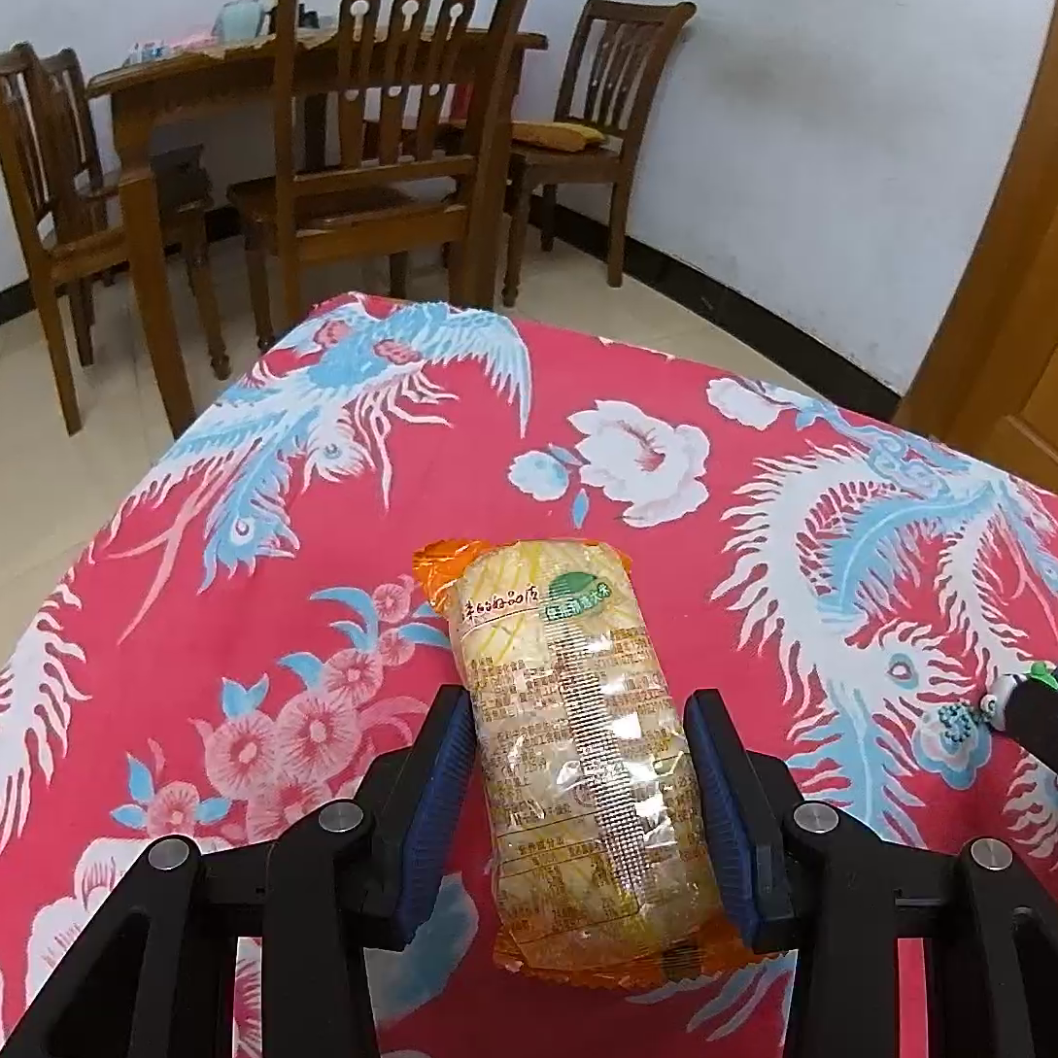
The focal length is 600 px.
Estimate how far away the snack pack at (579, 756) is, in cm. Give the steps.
Actual span: about 3.9 cm
Endpoints: (484, 783), (683, 728)
Span in the image = sqrt((683 - 484)^2 + (783 - 728)^2) = 206 px
Distance = focal length * actual span / span in the image = 600 * 3.9 / 206 = 11.4 cm
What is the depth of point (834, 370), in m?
1.413
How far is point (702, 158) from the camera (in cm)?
140.0
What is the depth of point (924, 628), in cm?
19.8
